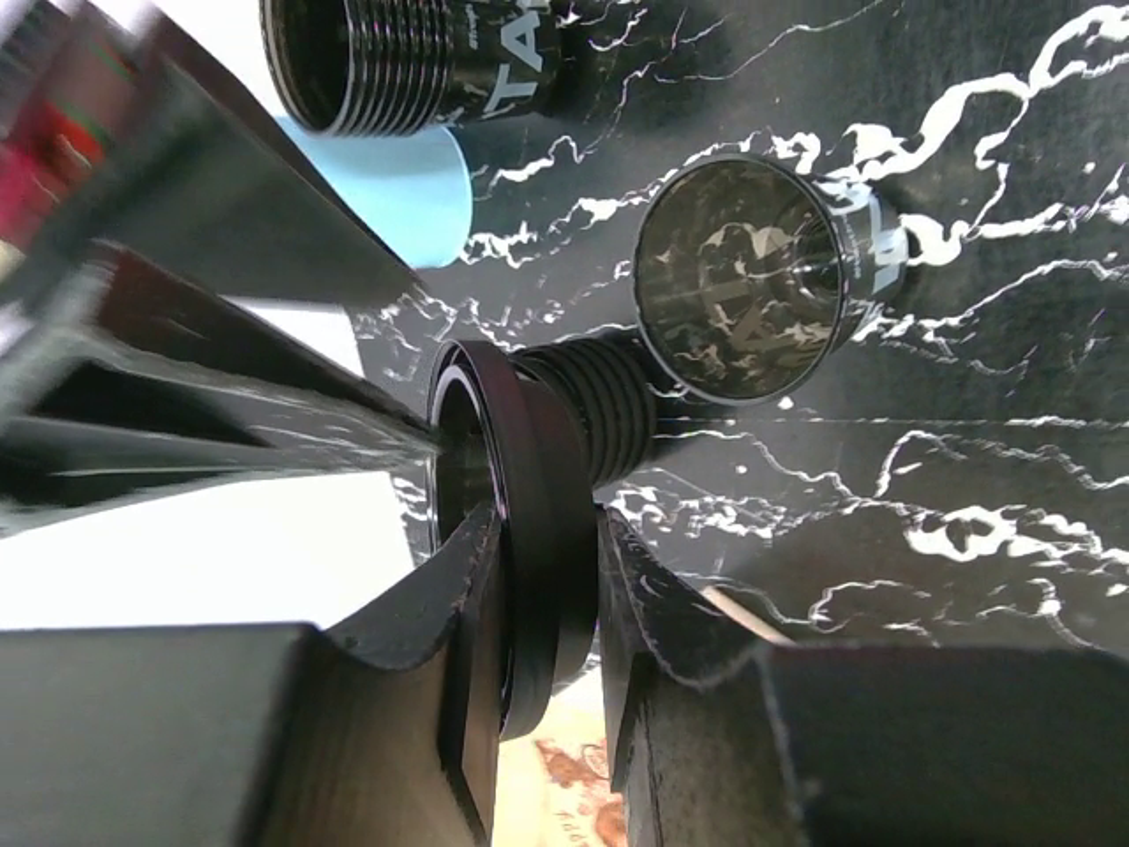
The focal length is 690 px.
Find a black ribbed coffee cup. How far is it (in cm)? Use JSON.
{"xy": [358, 66], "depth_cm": 29.2}
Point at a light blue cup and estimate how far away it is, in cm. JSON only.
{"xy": [406, 186], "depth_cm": 44.4}
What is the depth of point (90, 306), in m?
0.10
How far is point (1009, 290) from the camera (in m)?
0.26
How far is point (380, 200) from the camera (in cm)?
43.3
